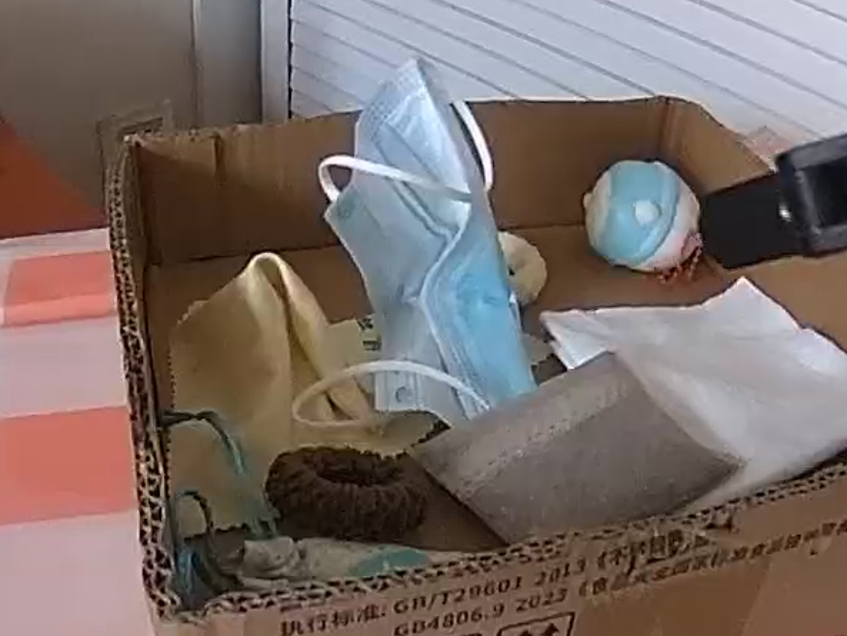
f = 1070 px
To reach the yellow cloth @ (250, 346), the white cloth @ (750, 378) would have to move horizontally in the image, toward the left.
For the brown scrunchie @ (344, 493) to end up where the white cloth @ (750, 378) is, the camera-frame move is 144 mm right, 37 mm up and 57 mm forward.
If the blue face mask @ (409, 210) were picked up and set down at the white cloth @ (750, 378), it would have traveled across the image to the right.
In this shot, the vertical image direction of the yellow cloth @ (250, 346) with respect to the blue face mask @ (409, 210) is down.
